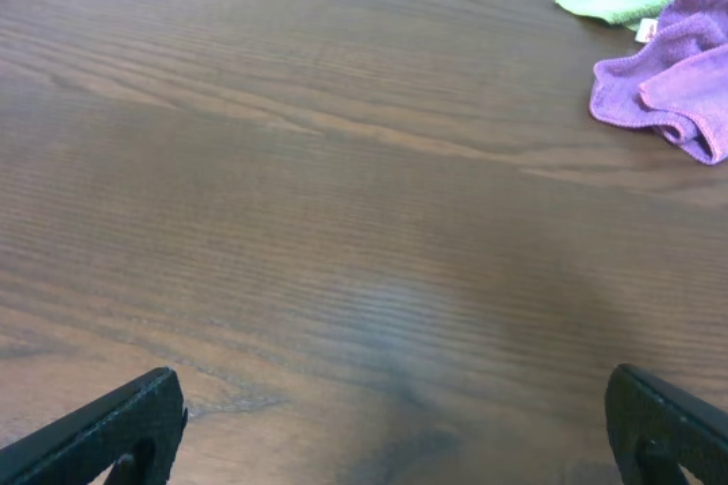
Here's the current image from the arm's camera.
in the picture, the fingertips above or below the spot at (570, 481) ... Above
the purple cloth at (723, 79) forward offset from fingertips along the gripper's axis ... 0.300 m
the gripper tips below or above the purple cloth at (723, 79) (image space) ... Below
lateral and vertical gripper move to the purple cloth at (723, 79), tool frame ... Right: 0.267 m / up: 0.044 m
